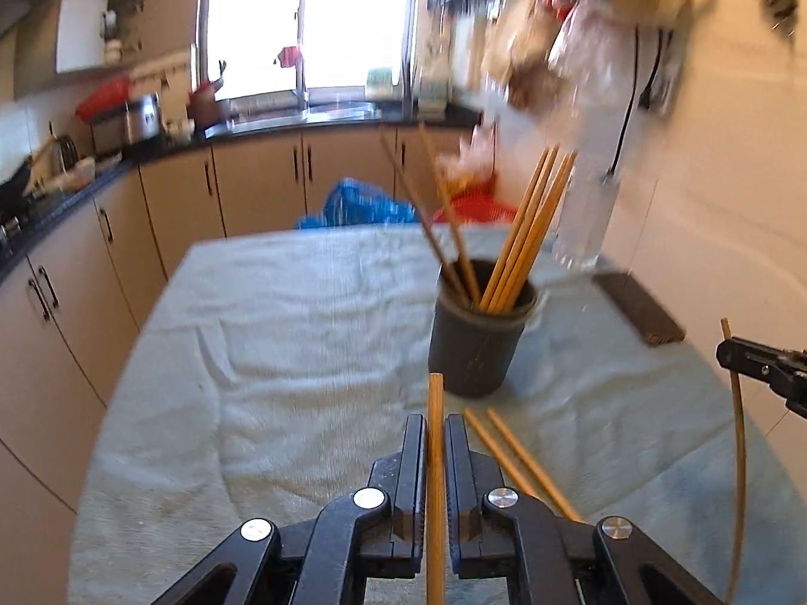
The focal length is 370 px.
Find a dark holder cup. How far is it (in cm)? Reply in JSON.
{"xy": [473, 346], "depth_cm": 28.9}
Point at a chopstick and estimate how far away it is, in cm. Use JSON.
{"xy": [467, 268], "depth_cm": 31.3}
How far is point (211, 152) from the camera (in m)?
1.100
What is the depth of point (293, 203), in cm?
134.0
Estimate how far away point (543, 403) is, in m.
0.331
